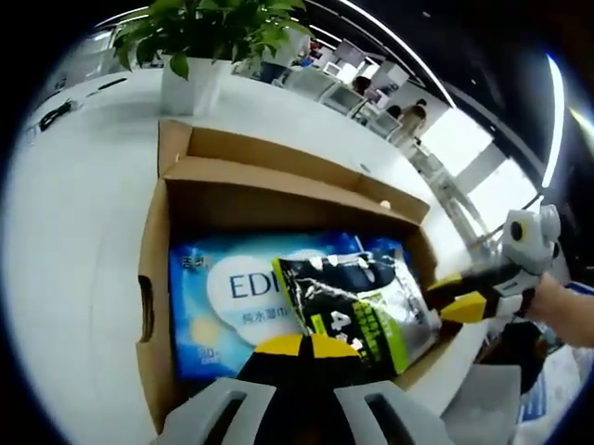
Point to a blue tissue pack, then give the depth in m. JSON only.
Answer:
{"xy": [223, 297], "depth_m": 0.127}

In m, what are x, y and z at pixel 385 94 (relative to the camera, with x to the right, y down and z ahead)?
(1.539, -2.837, 2.809)

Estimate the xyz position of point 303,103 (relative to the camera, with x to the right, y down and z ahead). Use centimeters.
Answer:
(-1.0, -53.8, 63.9)

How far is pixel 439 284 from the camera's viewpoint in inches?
7.26

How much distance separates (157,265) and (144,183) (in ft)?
0.571

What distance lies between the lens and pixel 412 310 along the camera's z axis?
16.7cm

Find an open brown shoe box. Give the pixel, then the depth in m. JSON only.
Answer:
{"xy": [153, 278], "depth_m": 0.070}

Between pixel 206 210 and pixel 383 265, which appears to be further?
pixel 383 265

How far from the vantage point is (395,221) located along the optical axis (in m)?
0.217

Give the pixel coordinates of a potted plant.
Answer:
(200, 46)

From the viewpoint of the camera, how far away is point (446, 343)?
0.479ft

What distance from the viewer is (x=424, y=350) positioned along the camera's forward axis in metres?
0.142

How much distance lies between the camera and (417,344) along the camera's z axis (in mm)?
145

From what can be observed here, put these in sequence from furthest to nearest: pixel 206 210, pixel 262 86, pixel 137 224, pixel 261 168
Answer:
pixel 262 86
pixel 261 168
pixel 137 224
pixel 206 210

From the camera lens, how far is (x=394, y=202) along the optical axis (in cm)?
28.9

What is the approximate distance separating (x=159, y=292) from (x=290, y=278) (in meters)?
0.088

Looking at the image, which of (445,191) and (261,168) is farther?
(445,191)

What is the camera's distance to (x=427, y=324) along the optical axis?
16.7 centimetres

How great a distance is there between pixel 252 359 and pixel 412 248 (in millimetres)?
246

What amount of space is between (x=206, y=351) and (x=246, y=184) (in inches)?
4.48
